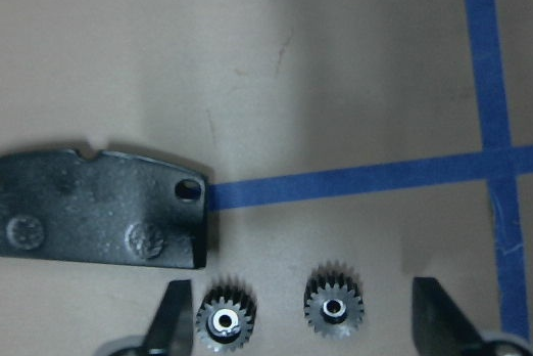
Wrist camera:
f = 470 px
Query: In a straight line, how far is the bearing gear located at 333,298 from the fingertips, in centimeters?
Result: Around 2.1 centimeters
